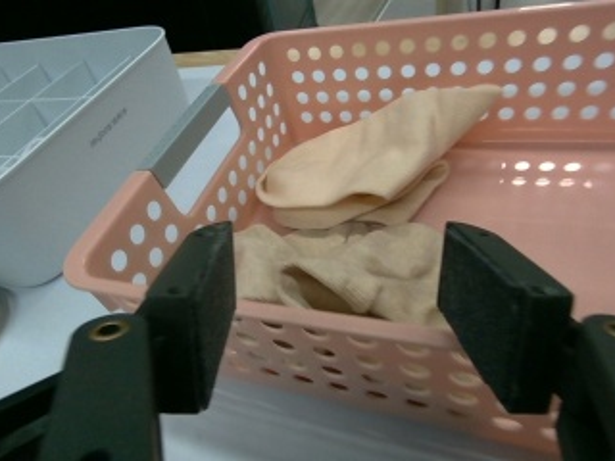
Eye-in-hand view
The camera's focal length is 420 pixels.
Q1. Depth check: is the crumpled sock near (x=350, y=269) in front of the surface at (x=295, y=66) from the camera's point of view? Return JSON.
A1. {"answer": true}

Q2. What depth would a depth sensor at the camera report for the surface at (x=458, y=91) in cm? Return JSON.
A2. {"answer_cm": 23.2}

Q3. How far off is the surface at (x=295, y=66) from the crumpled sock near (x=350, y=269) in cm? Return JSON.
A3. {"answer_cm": 16.2}

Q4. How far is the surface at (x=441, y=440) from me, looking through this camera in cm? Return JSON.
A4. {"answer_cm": 16.5}

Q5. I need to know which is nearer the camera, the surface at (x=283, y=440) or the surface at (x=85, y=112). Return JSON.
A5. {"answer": "surface at (x=283, y=440)"}

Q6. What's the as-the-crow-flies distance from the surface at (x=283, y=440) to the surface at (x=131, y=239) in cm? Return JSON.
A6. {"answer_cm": 10.9}

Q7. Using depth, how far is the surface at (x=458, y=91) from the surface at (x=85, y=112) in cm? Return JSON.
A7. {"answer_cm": 23.5}

